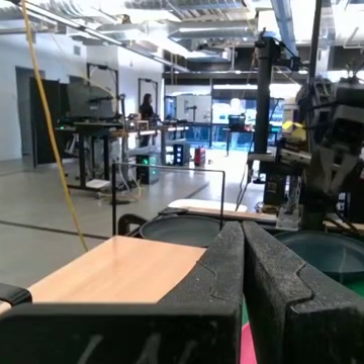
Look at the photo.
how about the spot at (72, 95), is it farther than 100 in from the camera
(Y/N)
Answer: Y.
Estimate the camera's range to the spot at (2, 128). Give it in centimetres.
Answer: Its depth is about 604.6 cm.
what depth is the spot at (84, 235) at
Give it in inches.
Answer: Somewhere near 120.4 in.
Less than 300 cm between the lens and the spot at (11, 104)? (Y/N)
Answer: N.
